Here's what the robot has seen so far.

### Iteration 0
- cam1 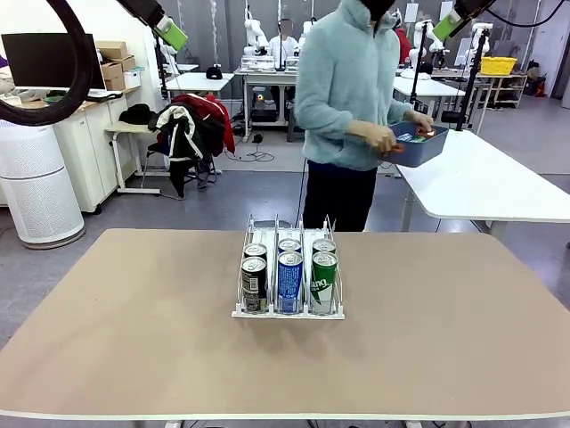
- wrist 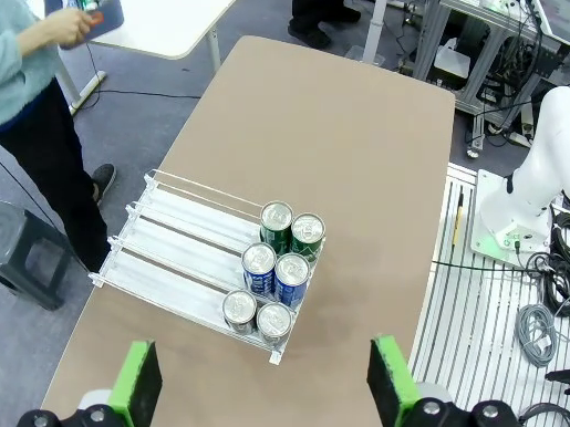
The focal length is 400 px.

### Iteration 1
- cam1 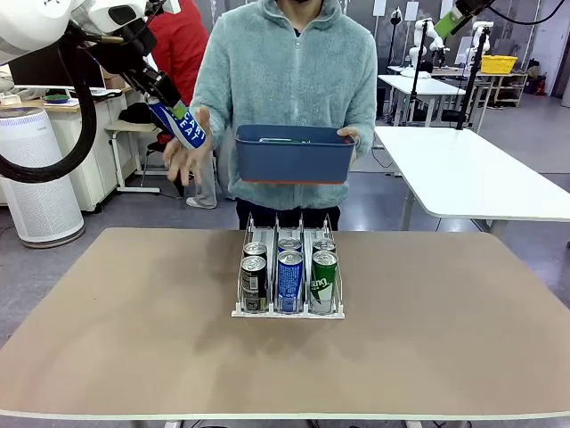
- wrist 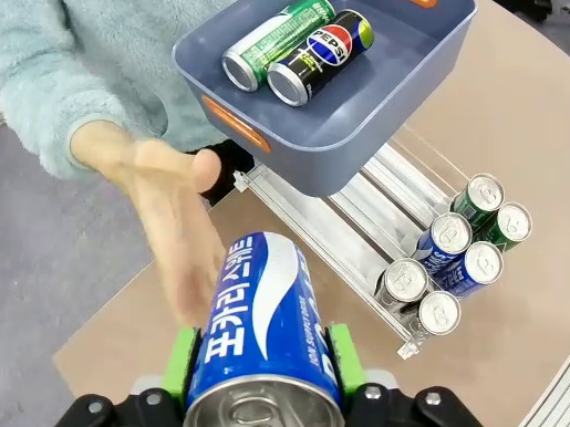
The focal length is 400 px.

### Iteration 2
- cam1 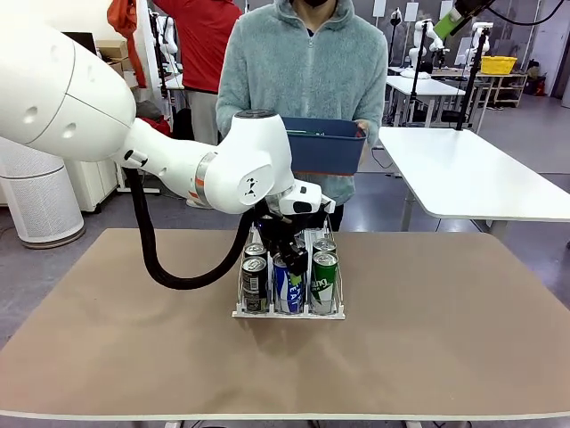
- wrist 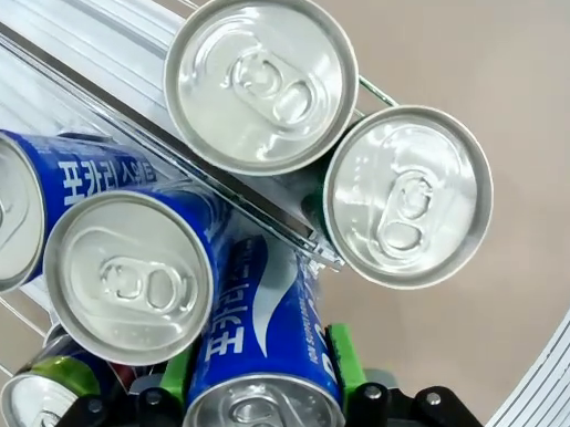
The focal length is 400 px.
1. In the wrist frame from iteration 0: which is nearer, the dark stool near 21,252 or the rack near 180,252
the rack
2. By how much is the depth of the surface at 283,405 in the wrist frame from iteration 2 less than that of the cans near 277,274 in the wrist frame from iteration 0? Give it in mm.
475 millimeters
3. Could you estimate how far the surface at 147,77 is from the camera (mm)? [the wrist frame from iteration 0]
2192 millimeters
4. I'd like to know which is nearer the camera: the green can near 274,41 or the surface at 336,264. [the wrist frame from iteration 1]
the green can near 274,41
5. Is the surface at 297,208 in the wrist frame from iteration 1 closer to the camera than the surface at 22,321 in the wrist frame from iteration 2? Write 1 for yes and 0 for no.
0
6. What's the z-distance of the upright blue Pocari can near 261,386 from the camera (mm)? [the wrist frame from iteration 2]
98 millimeters
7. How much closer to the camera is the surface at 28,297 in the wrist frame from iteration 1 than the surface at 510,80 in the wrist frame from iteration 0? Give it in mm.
314 millimeters
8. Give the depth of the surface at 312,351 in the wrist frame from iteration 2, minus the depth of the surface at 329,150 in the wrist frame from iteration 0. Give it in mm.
-738 millimeters
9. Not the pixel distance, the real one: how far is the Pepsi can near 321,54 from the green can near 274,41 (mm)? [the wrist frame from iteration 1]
51 millimeters
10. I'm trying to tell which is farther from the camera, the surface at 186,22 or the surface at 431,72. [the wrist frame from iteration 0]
the surface at 431,72
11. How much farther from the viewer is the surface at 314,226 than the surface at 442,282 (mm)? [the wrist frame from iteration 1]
95 millimeters
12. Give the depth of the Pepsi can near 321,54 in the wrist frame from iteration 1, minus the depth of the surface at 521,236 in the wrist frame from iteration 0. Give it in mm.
-495 millimeters
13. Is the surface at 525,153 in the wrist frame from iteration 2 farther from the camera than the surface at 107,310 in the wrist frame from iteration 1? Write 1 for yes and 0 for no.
0
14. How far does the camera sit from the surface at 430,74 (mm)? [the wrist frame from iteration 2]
247 millimeters
